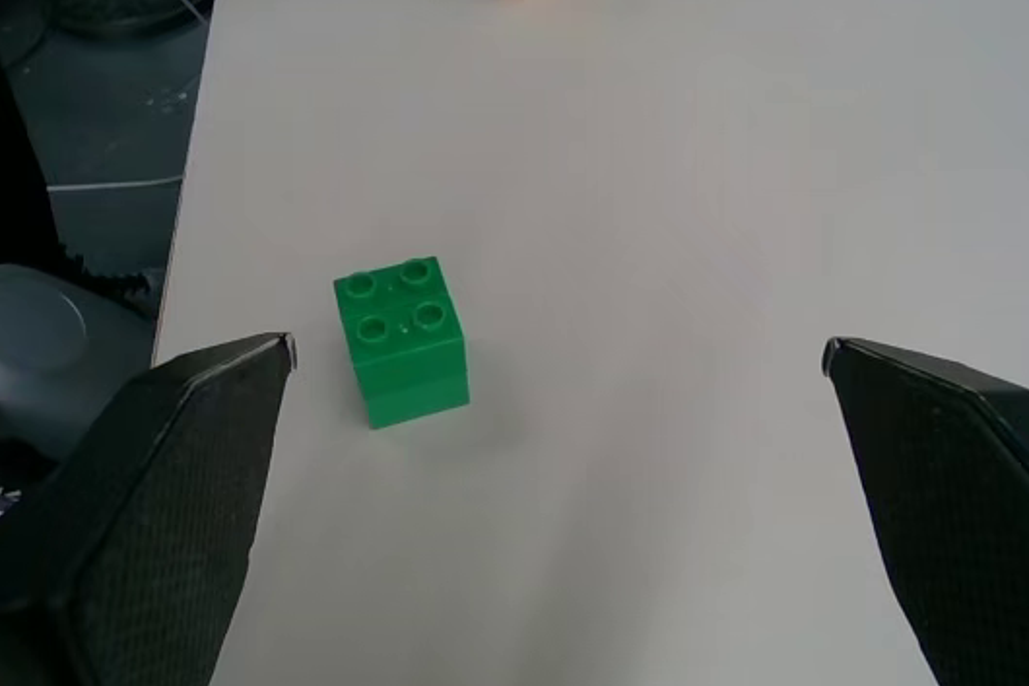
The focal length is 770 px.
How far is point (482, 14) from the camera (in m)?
0.343
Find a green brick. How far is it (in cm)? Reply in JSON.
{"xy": [397, 311], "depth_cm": 19.5}
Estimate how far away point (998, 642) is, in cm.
6.7
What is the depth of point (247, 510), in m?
0.085
